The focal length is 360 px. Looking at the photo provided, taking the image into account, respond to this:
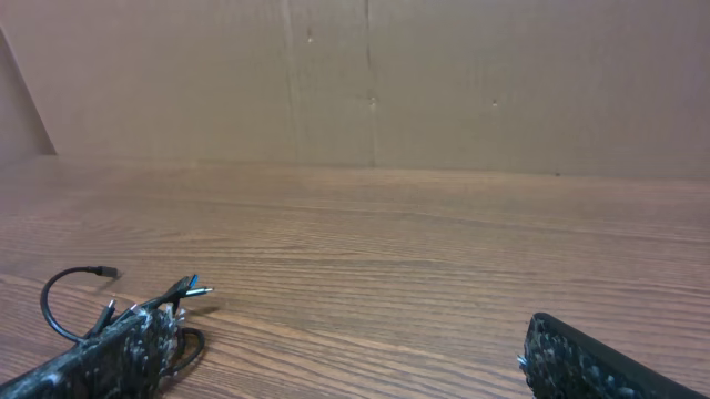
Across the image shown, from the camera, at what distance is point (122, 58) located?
70.9 cm

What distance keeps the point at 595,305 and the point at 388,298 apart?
7.35 inches

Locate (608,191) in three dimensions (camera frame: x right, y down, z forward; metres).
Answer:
(0.364, -0.009, 0.507)

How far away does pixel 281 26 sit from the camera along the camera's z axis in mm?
592

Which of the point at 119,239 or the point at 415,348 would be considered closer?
the point at 415,348

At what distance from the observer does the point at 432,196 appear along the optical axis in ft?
1.75

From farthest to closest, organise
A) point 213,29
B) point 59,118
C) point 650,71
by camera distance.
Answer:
point 59,118 > point 213,29 > point 650,71

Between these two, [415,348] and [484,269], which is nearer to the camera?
[415,348]

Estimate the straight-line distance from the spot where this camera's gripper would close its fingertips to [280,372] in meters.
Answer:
0.23

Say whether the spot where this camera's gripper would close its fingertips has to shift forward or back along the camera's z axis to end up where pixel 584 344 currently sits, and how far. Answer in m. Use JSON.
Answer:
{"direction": "back", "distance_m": 0.021}

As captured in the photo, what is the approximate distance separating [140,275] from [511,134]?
1.811ft

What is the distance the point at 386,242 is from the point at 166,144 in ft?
1.90

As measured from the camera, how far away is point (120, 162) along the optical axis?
79.8cm

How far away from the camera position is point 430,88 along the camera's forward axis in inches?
22.29

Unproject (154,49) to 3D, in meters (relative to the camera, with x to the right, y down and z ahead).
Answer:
(-0.375, -0.282, 0.679)

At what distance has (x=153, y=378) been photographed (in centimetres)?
8.4

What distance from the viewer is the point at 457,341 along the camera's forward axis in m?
0.30

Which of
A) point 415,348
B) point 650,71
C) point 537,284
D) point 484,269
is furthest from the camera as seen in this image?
point 650,71

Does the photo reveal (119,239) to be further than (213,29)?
No

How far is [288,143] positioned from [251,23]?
0.698 ft

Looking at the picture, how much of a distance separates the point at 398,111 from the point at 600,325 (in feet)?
1.34

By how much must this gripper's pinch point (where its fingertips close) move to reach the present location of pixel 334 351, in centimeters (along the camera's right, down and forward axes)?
(-1.5, 9.5, 20.7)

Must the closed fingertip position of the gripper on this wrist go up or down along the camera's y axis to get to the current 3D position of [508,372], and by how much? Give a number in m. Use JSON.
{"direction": "down", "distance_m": 0.099}

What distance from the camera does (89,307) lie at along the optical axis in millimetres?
376

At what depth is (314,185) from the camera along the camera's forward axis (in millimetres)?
603

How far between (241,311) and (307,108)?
0.40m

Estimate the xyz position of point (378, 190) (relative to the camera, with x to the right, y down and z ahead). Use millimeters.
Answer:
(42, -12, 566)
